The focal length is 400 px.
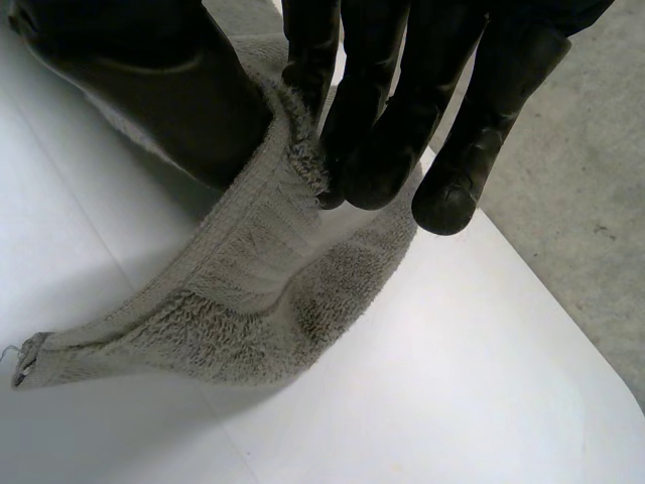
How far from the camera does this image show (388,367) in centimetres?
27.3

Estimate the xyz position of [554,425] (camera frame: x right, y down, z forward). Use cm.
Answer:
(22.6, 17.9, 37.7)

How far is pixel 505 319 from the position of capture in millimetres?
444

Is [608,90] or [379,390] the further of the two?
[608,90]

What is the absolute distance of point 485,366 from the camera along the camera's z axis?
0.353 meters

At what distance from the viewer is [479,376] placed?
1.108ft

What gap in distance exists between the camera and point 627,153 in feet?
1.650

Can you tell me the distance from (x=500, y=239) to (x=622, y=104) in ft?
0.734

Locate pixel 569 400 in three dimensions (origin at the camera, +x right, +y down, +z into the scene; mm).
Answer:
(271, 175, 425)

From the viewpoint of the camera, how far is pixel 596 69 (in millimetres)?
498

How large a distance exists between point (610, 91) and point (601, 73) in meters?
0.026

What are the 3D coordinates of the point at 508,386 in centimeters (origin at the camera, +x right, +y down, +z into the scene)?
(17.2, 13.5, 35.9)

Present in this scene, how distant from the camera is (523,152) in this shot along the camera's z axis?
0.567 metres

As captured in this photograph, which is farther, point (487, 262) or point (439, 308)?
point (487, 262)

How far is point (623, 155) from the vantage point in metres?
0.506

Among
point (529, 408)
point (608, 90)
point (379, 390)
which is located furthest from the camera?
point (608, 90)

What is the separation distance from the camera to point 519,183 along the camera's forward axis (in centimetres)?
58.1

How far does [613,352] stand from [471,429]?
419mm

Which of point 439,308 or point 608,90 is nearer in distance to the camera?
point 439,308

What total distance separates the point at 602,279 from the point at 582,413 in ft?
0.700

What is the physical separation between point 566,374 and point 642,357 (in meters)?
0.188

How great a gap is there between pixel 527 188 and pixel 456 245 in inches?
7.29

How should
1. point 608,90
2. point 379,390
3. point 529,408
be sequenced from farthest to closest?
point 608,90, point 529,408, point 379,390
